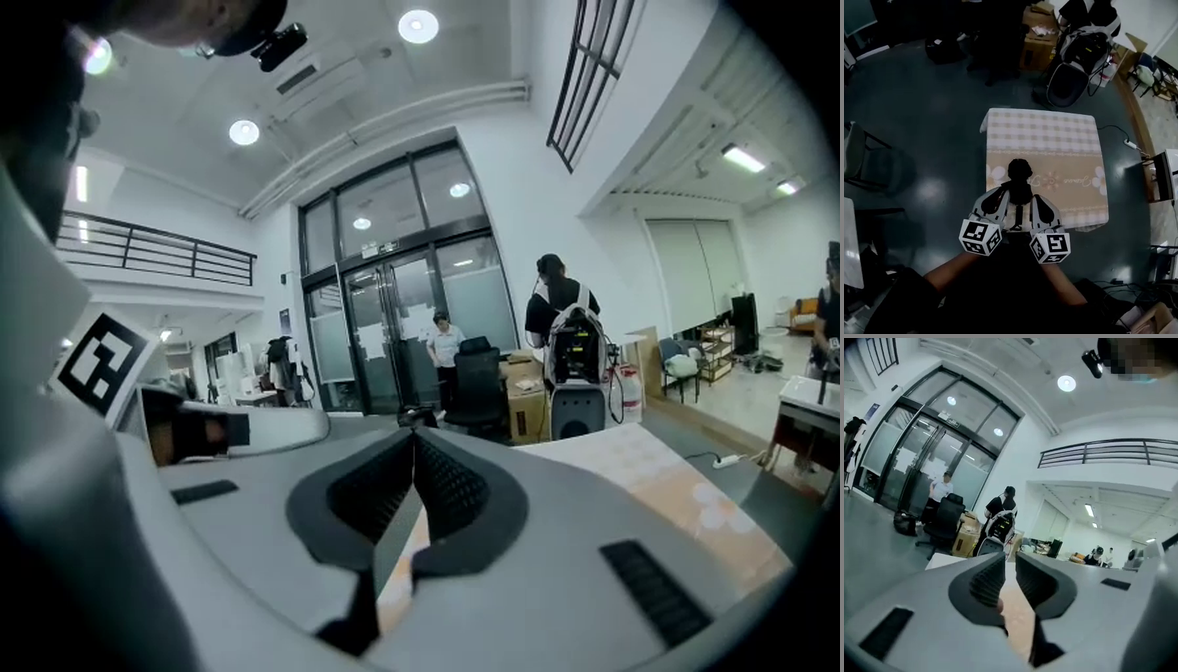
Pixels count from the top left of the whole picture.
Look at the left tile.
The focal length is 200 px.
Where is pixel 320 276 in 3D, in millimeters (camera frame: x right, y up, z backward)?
(-1732, 950, -3142)

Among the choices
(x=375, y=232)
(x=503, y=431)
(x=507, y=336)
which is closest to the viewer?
(x=503, y=431)

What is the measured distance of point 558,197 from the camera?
1863 millimetres

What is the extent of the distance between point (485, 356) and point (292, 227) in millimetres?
4072

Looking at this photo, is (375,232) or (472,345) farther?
(375,232)

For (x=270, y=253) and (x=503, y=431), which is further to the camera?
(x=270, y=253)

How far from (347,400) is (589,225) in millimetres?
4366

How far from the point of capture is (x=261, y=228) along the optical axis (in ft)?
11.013

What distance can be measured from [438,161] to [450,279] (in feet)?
6.599

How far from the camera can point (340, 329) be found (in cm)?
312.2

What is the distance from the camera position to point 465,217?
2.486 m

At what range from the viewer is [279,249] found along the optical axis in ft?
10.427

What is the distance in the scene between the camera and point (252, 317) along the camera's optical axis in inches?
137.40

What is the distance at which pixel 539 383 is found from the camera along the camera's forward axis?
168.5cm

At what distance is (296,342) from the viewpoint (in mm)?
3063

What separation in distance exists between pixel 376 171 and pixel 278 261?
246.5 cm

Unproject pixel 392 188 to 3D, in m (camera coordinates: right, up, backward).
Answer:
(-0.455, 2.363, -2.800)
